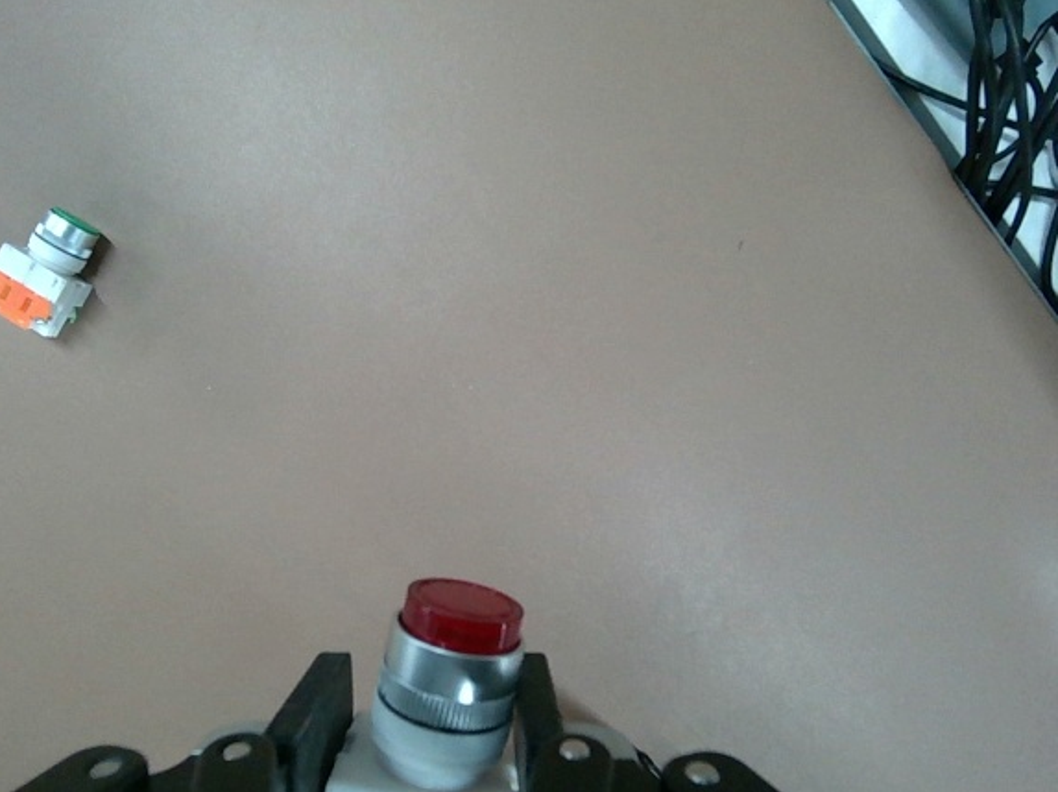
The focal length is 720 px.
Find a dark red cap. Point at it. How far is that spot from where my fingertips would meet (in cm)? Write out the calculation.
Where the fingertips would meet: at (428, 717), depth ≈ 16.4 cm
Dark red cap: at (462, 615), depth ≈ 13.3 cm
Ahead = object depth - fingertip depth = 13.3 - 16.4 = -3.1 cm
Right of the fingertips ≈ 0.8 cm
Down from the fingertips ≈ -3.1 cm
Straight-line distance = √(ahead² + right² + down²) = √((-3.1)² + 0.8² + (-3.1)²) = 4.5 cm
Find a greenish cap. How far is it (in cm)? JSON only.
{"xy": [74, 222], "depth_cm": 37.2}
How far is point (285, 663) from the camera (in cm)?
42.9
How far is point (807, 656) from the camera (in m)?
0.441
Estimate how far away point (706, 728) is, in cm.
44.5
